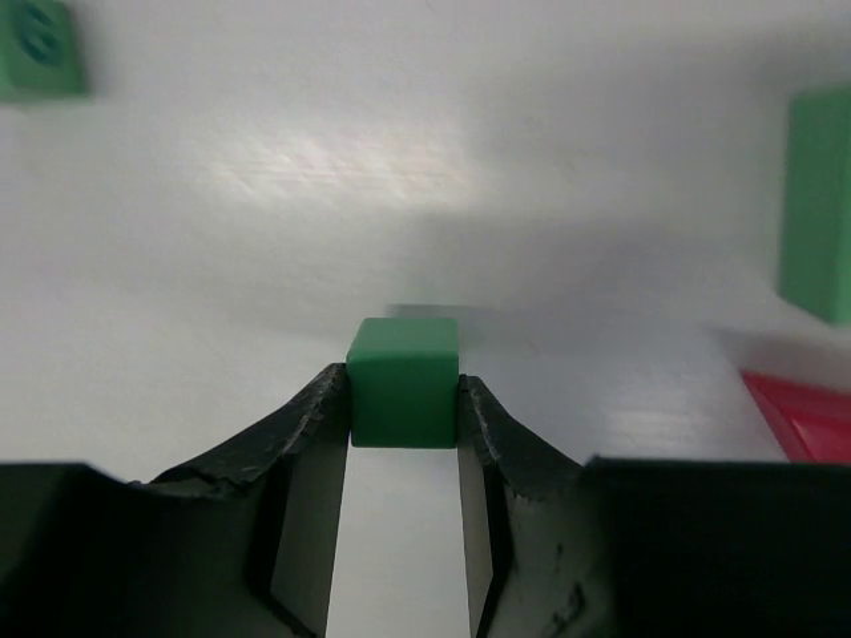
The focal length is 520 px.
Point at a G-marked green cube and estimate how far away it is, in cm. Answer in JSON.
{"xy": [40, 53], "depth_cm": 15.9}
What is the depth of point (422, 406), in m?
0.143
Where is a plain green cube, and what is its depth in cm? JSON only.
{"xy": [403, 359], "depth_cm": 13.9}
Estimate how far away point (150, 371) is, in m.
0.199
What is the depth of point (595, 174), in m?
0.155
